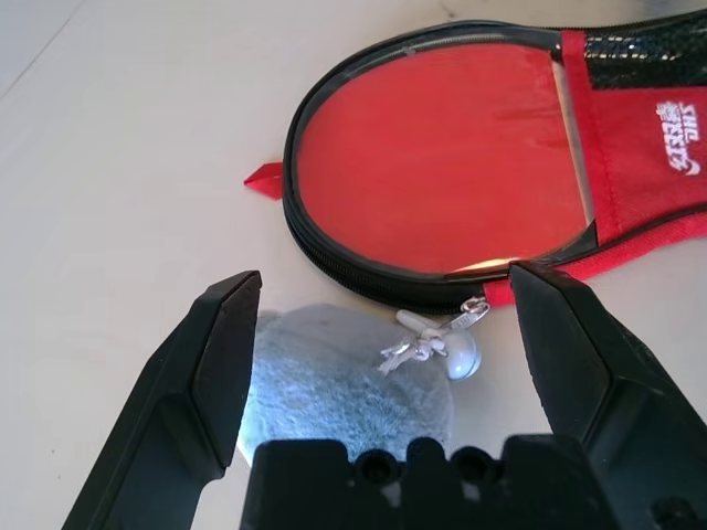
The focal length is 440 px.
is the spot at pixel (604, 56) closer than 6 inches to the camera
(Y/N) N.
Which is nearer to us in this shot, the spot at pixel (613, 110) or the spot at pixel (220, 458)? spot at pixel (220, 458)
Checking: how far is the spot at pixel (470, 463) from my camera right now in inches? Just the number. 2.4
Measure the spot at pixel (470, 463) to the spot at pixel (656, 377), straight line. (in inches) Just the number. 1.5
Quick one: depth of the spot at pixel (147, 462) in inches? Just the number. 2.7
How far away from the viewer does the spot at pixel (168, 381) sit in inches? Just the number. 3.1
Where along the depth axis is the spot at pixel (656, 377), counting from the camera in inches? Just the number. 2.8
